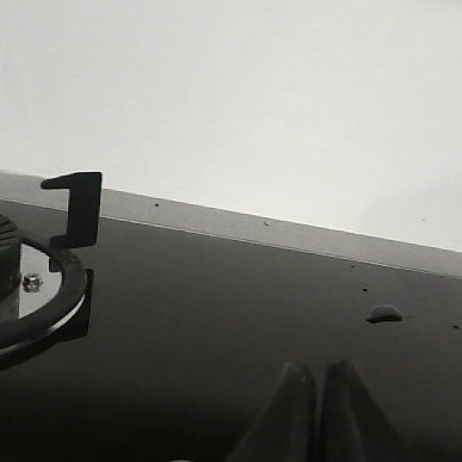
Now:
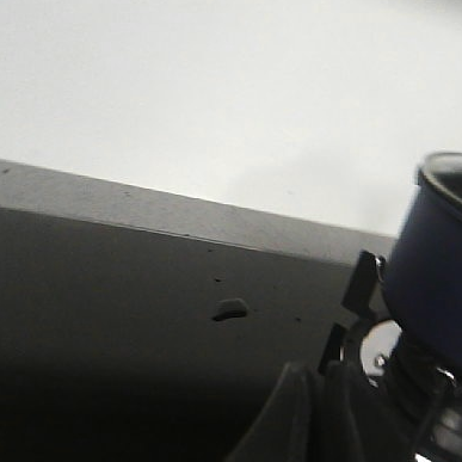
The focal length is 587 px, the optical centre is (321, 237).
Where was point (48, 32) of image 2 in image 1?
[198, 73]
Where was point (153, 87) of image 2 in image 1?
[290, 119]
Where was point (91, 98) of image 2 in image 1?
[234, 133]
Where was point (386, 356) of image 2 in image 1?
out of view
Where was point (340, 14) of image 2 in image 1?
out of view
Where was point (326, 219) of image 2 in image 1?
[461, 246]
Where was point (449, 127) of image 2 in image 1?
out of view
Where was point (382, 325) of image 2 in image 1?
out of view
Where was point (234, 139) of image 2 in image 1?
[367, 166]
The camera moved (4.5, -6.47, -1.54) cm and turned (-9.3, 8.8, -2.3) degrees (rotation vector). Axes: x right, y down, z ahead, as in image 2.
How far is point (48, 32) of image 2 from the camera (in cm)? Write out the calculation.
Same point in image 1: (198, 73)
Lens distortion: small
Without the rotation = (198, 73) rotated by (9.3, -8.8, 2.3) degrees = (98, -54)
Parallax in y = -54 - 32 = -86 px
Pixels from centre = -54 - 237 = -291 px
Depth = (focal length × move down - pixels from centre × move ahead) / parallax = (587 × (-6.47) - (-291) × (-1.54)) / (-86) = (-3797.89 - 448.14) / (-86) = -4246.03 / (-86) = 49.4 cm
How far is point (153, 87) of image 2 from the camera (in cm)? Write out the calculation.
Same point in image 1: (290, 119)
Lens distortion: small
Without the rotation = (290, 119) rotated by (9.3, -8.8, 2.3) degrees = (201, 9)
Parallax in y = 9 - 87 = -78 px
Pixels from centre = 9 - 237 = -228 px
Depth = (focal length × move down - pixels from centre × move ahead) / parallax = (587 × (-6.47) - (-228) × (-1.54)) / (-78) = (-3797.89 - 351.12) / (-78) = -4149.01 / (-78) = 53.2 cm
